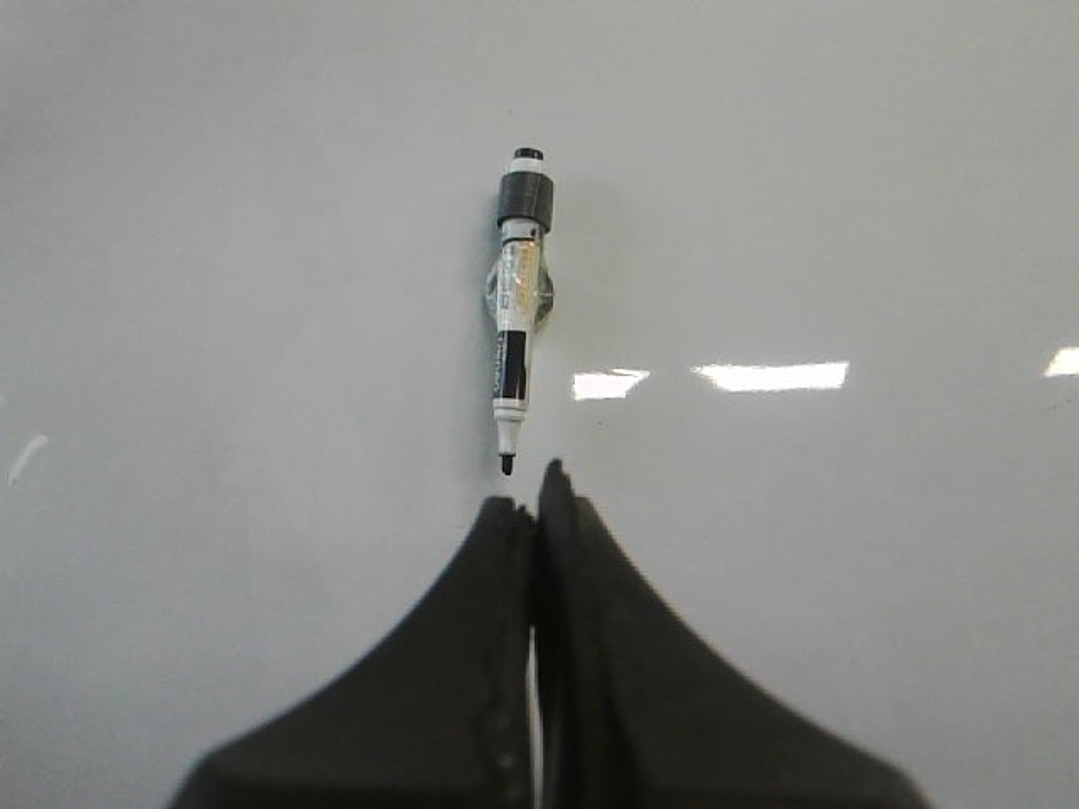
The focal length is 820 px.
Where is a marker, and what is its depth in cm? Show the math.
Location: (518, 282)
Edges: (520, 149), (520, 428)
Size in the image = 428 - 149 = 279 px
True size ≈ 11.9 cm
Depth = focal length · true size / size in the image = 820 · 11.9 / 279 = 35.0 cm
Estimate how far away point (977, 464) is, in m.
0.357
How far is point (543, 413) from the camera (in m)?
0.361
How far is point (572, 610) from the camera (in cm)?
8.8
